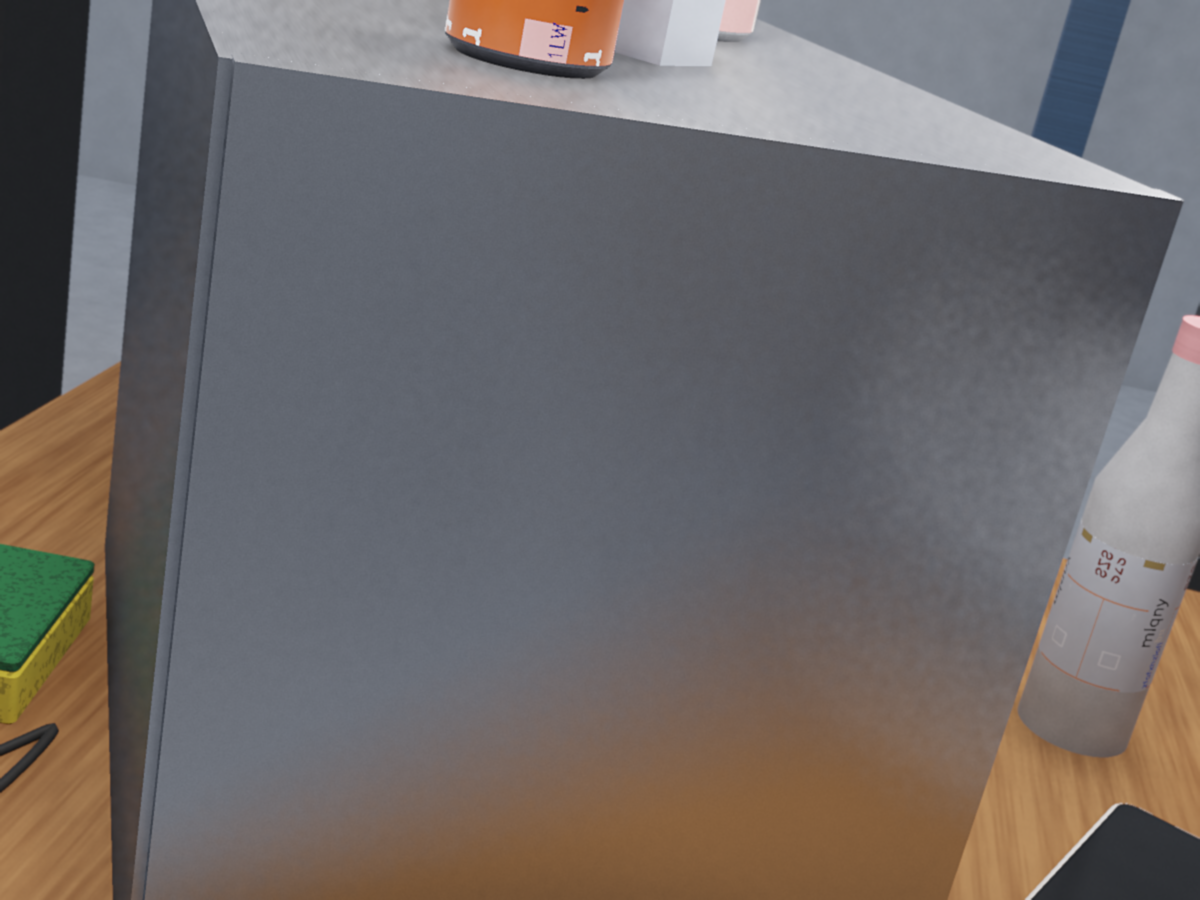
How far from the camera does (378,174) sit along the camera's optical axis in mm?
409

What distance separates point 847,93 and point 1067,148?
2.105 m

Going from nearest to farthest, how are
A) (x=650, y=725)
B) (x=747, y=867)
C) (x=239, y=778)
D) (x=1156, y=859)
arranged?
(x=239, y=778) → (x=650, y=725) → (x=747, y=867) → (x=1156, y=859)

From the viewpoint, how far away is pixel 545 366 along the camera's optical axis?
44.6 cm

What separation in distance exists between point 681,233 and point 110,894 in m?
0.332

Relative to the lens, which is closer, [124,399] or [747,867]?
[747,867]

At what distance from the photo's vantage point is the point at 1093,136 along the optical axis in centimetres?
393.2

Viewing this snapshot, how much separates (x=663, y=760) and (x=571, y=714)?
1.58 inches

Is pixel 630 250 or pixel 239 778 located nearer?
pixel 630 250

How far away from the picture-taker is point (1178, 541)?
30.37 inches

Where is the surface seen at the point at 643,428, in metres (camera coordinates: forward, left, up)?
(0.463, -0.013, 0.006)

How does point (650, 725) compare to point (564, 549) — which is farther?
point (650, 725)

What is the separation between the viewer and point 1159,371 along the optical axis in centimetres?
414.7

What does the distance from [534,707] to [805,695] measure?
95 millimetres

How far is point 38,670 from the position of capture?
2.216 ft

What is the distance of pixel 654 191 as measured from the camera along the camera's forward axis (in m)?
0.434

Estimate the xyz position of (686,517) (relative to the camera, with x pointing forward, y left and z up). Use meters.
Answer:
(0.481, -0.027, -0.021)

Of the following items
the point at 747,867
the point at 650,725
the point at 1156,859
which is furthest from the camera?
the point at 1156,859

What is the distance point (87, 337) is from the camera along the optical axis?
2.991 meters

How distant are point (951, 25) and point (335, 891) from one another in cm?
368.3

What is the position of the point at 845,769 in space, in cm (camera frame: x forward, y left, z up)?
(54.3, -8.6, -11.2)

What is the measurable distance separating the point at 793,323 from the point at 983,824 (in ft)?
1.206

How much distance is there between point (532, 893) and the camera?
0.524 meters
